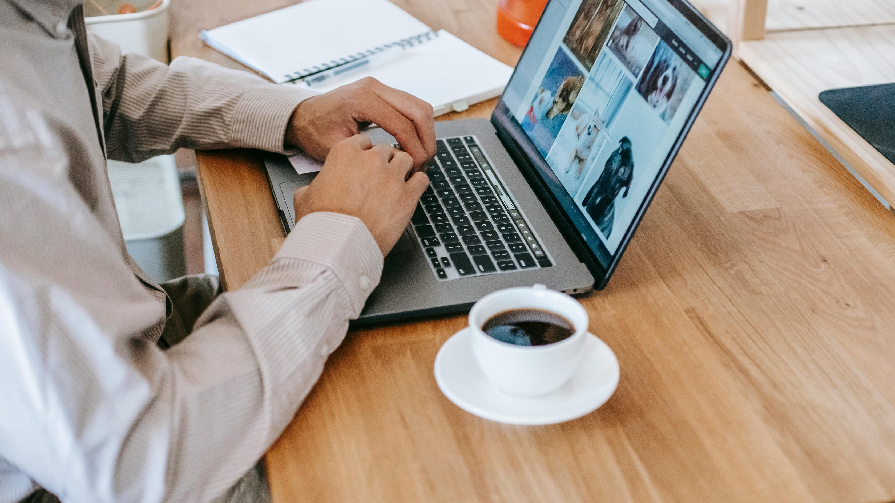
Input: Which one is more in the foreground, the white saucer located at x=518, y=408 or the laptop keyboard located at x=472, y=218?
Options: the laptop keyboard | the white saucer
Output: the white saucer
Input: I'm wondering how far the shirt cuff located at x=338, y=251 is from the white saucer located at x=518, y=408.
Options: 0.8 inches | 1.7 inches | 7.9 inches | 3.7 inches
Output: 7.9 inches
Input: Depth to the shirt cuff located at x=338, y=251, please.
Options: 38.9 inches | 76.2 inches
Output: 38.9 inches
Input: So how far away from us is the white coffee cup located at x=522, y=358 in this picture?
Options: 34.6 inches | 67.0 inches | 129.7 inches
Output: 34.6 inches
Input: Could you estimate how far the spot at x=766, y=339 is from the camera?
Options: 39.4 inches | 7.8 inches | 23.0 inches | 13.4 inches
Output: 39.4 inches
